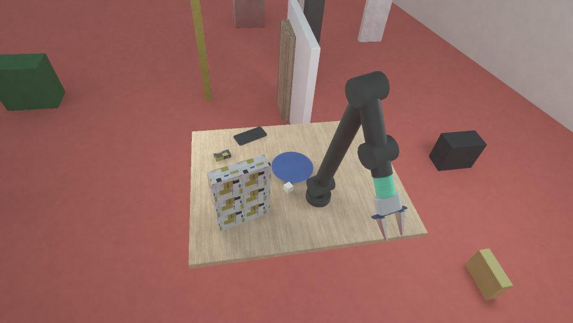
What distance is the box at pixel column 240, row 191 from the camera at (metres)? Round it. 1.2m
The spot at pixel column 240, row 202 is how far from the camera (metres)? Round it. 1.2m
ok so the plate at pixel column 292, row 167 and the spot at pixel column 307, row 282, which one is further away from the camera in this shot The spot at pixel column 307, row 282
